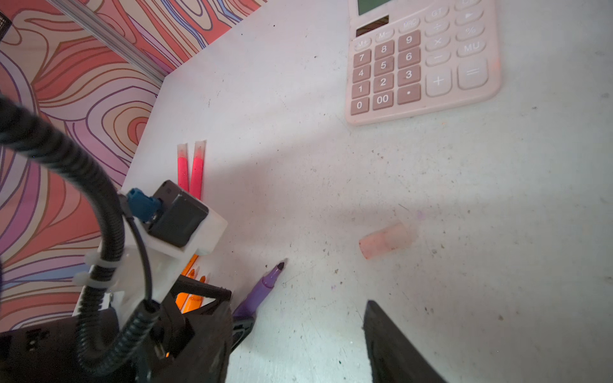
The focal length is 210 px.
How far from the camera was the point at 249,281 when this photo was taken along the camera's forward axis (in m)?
0.232

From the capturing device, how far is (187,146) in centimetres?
42.3

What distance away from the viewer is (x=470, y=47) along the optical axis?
16.6 cm

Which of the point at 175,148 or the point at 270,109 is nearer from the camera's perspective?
the point at 270,109

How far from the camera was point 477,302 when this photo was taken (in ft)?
0.433

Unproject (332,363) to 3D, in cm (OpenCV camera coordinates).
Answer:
(2.9, 12.4, 16.4)

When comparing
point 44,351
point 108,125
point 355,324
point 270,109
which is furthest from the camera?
point 108,125

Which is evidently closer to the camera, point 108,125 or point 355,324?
point 355,324

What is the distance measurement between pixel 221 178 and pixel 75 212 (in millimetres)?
475

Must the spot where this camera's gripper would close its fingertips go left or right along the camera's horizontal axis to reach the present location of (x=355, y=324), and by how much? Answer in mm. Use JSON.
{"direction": "right", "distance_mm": 48}

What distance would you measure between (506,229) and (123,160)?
0.788m

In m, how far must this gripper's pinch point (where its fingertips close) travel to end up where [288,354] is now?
0.121

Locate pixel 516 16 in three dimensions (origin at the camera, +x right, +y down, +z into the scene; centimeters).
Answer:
(18.0, -13.2, 17.4)

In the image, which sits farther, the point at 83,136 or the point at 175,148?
the point at 83,136

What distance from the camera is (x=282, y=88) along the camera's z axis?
1.037 feet

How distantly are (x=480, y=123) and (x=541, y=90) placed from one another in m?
0.038

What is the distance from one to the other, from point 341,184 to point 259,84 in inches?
9.37

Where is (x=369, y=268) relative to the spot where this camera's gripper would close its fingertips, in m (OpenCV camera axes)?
(0.062, 0.008, 0.077)

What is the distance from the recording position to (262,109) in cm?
32.5

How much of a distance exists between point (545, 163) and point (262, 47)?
40.6 cm

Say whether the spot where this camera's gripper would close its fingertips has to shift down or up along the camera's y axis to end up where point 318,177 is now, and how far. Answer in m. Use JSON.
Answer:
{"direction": "up", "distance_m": 0.064}

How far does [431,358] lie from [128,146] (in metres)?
0.782

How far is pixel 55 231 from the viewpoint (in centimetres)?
49.5

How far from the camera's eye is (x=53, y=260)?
1.598 feet

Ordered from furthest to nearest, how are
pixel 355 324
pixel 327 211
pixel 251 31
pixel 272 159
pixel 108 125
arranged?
pixel 108 125 → pixel 251 31 → pixel 272 159 → pixel 327 211 → pixel 355 324

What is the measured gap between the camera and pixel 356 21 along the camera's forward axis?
9.13 inches

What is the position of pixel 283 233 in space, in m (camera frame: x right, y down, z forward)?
(-0.011, 0.042, 0.229)
